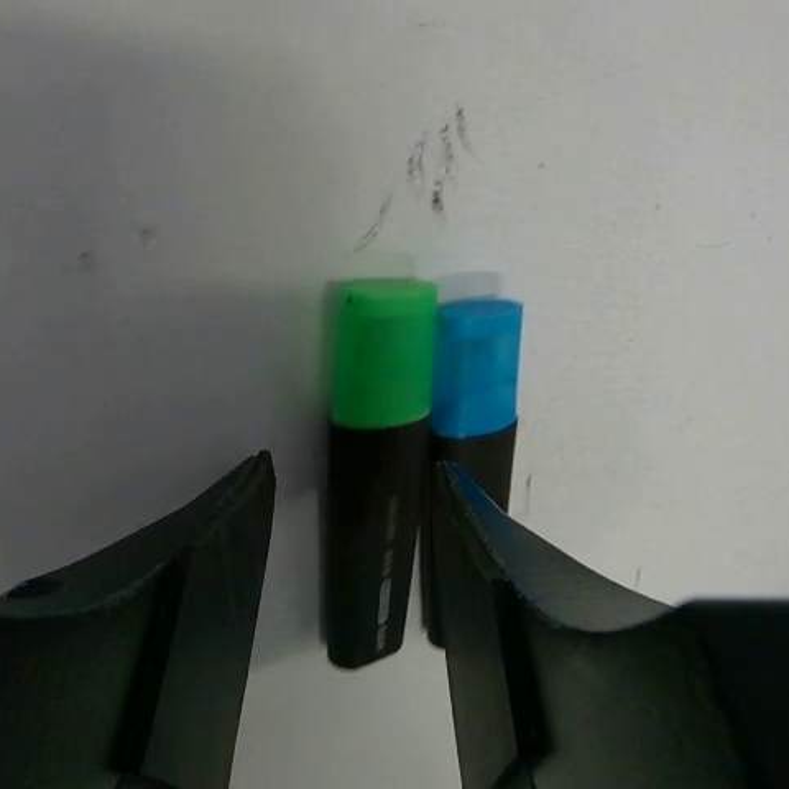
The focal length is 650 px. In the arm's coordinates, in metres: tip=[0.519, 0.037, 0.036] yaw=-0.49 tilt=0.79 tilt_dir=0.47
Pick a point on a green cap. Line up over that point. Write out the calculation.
Green cap: at (388, 316)
Going straight down, the gripper lands at: (333, 461)
Error right in the image ≈ 0.010 m
Error up in the image ≈ 0.036 m
Image right, in the arm's axes = (cos(yaw), sin(yaw)) = (cos(-0.49), sin(-0.49)) = (0.882, -0.471)
Image up, in the arm's axes = (-sin(yaw), cos(yaw)) = (0.471, 0.882)
Move = error right × image right + error up × image up = 0.010 × (0.882, -0.471) + 0.036 × (0.471, 0.882) = (0.026, 0.027) m
Target = tip + move = (0.519, 0.037) + (0.026, 0.027) = (0.545, 0.064) m
Length of the move = √(0.026² + 0.027²) = 0.037 m
Already lined up (within 0.02 m)? 0.037 ≥ 0.02, so no
